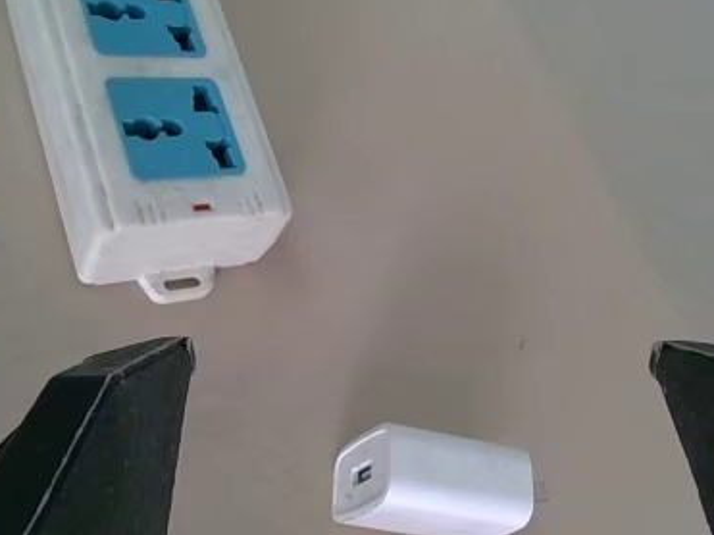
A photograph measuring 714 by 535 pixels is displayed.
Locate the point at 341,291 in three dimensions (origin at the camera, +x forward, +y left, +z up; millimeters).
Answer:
(265, 5, -8)

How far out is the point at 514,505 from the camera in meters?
0.22

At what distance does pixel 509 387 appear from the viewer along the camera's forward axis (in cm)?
27.9

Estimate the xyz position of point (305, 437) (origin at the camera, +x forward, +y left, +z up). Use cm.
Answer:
(23.5, 1.6, -5.3)

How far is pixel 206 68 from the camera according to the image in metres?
0.23

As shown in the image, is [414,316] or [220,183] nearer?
[220,183]

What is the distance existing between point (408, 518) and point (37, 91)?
0.16 metres

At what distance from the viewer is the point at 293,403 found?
238 millimetres

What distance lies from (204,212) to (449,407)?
115 mm

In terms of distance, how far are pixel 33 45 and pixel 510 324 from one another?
0.19 meters

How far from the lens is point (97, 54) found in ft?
0.69

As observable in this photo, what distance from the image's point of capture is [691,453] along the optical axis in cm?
9.2

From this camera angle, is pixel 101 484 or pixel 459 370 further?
pixel 459 370

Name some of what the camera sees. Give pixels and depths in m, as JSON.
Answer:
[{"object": "white charger", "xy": [433, 485], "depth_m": 0.206}]

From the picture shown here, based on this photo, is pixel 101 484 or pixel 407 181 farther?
pixel 407 181

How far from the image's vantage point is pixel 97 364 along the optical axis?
0.08 m

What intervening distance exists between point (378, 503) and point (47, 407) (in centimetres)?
14.6

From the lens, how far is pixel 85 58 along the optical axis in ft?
0.68
